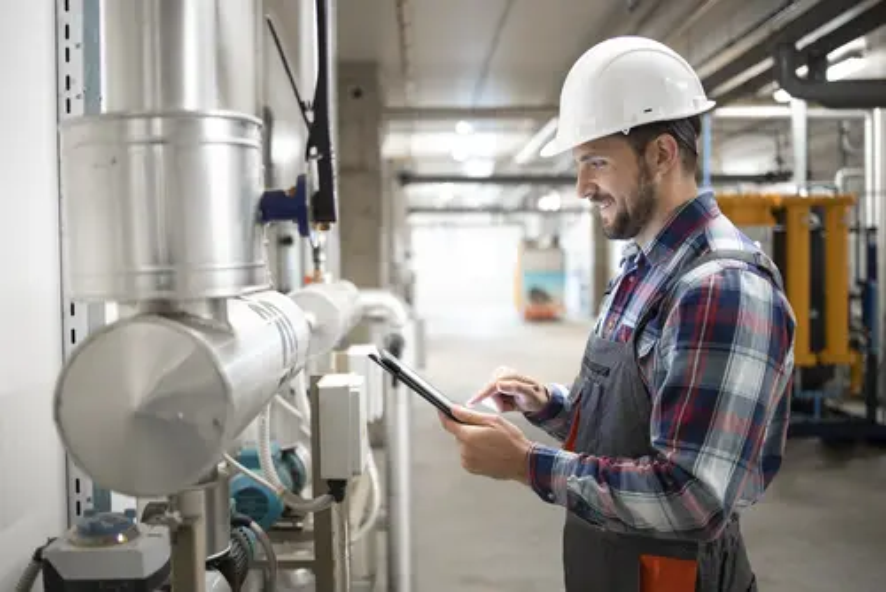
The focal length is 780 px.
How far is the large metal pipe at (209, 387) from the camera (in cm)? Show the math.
Opposite edges: (130, 495), (346, 281)
Real span ≈ 27.5 cm
Span in pixels = sqrt((346 - 130)^2 + (495 - 281)^2) = 304 px
Distance = focal length * real span / span in pixels = 780 * 27.5 / 304 = 70.6 cm
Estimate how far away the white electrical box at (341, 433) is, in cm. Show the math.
Opposite edges: (341, 373), (342, 480)
Real span ≈ 15.4 cm
Span in pixels = sqrt((342 - 341)^2 + (480 - 373)^2) = 107 px
Distance = focal length * real span / span in pixels = 780 * 15.4 / 107 = 112.3 cm
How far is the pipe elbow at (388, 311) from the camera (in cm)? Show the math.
Opposite edges: (359, 297), (410, 317)
Real span ≈ 21.0 cm
Span in pixels = sqrt((410 - 359)^2 + (317 - 297)^2) = 55 px
Distance = focal length * real span / span in pixels = 780 * 21.0 / 55 = 297.8 cm
